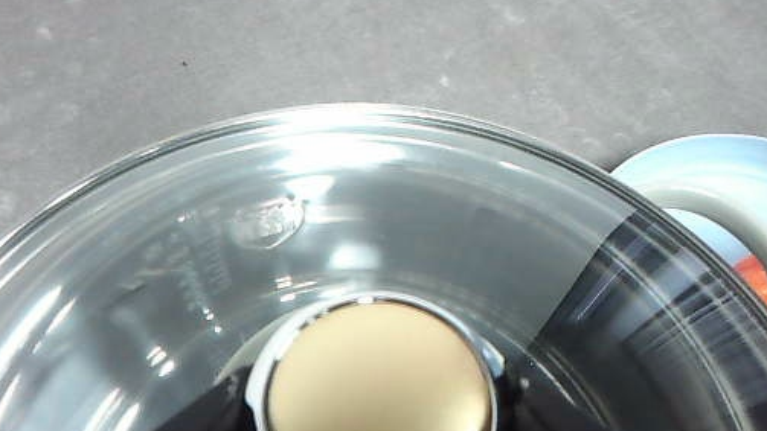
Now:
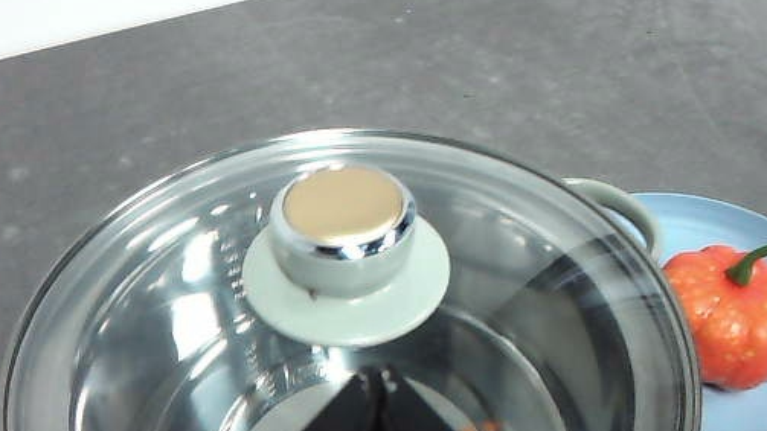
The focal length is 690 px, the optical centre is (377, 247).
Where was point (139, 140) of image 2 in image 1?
[62, 0]
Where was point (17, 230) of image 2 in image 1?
out of view
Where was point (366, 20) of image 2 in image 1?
out of view
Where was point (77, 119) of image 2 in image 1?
out of view
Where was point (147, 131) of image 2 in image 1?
out of view
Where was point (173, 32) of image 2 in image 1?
out of view
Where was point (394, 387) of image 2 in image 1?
on the gripper
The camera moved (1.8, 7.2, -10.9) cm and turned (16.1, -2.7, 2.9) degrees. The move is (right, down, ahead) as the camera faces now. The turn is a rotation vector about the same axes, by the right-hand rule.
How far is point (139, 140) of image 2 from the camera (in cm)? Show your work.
Same point in image 1: (62, 0)
Lens distortion: small
Corrected for the turn = (62, 0) rotated by (-16.1, 2.7, -2.9) degrees = (110, 220)
Parallax in y = 220 - 140 = 80 px
Pixels from centre = 220 - 247 = -27 px
Depth = (focal length · move down - pixels from centre · move ahead) / parallax = (690 · 7.2 - (-27) · (-10.9)) / 80 = (4968 - 294.3) / 80 = 4673.7 / 80 = 58.4 cm
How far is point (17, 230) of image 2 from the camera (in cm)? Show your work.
Same point in image 1: out of view, so can't triangulate
Depth ≈ 49.9 cm
